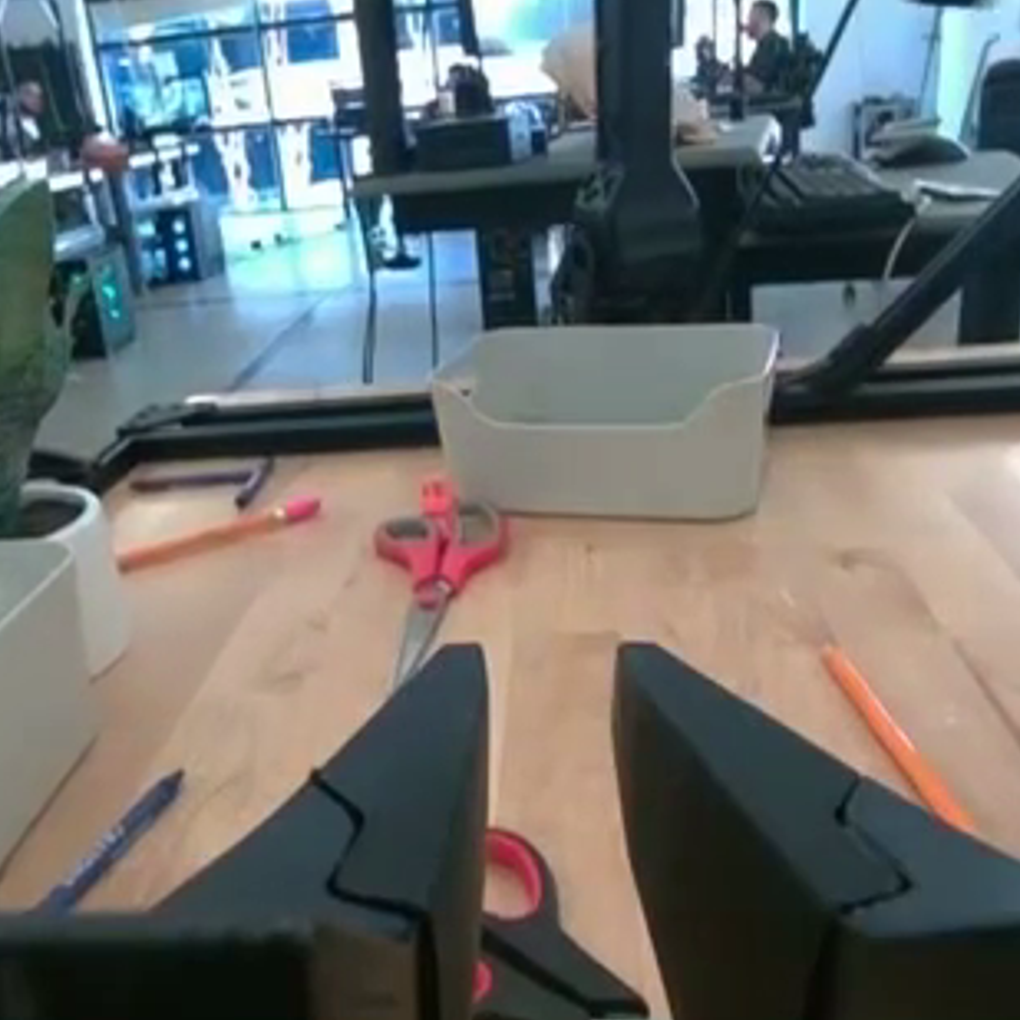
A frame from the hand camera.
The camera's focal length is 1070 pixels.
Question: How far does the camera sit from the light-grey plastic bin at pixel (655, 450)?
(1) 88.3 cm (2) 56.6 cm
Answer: 2

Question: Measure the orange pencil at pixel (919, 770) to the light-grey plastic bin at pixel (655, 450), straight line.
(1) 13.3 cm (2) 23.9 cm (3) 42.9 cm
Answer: 2

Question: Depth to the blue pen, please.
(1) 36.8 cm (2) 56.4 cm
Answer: 1

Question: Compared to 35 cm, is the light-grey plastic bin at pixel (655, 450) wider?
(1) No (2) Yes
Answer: 1

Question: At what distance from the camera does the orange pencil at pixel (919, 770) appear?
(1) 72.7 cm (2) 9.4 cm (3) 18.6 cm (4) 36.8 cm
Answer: 4

